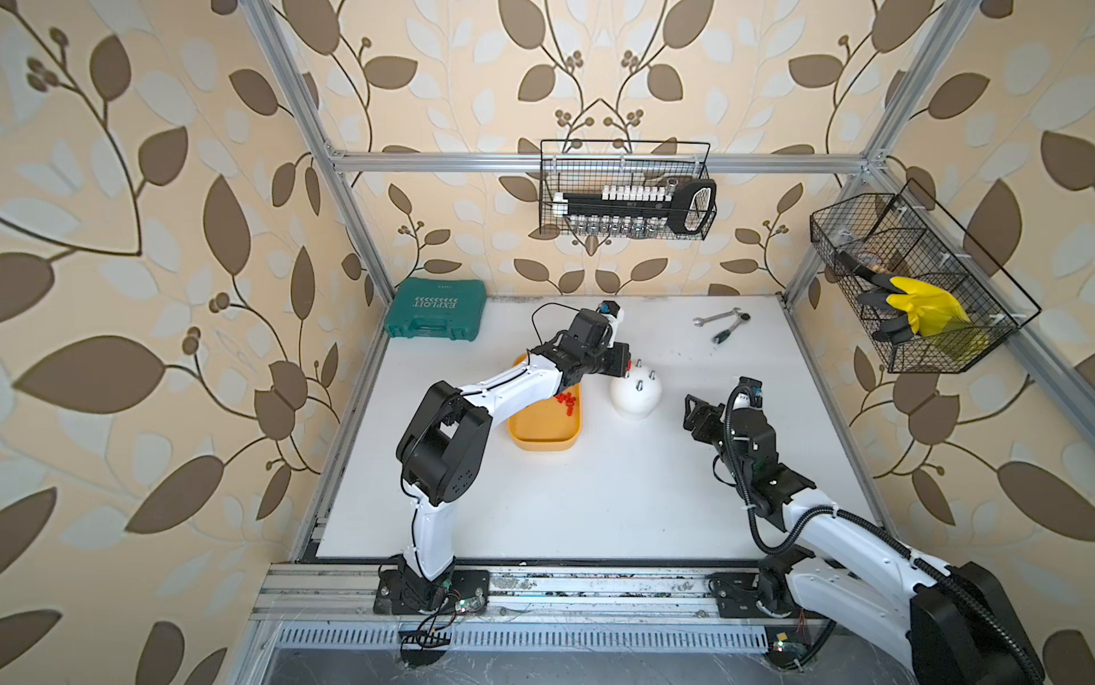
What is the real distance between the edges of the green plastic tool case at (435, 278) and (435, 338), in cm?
19.8
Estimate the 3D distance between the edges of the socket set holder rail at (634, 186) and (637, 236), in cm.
10.8
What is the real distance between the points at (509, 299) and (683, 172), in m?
0.581
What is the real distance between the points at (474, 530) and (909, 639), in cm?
72.6
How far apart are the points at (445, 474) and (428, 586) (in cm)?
25.0
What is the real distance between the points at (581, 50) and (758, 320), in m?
0.811
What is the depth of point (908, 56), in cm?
79.4
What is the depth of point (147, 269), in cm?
55.4
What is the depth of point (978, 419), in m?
0.705
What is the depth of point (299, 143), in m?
0.881
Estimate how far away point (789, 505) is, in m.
0.583
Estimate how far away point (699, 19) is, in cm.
75.1
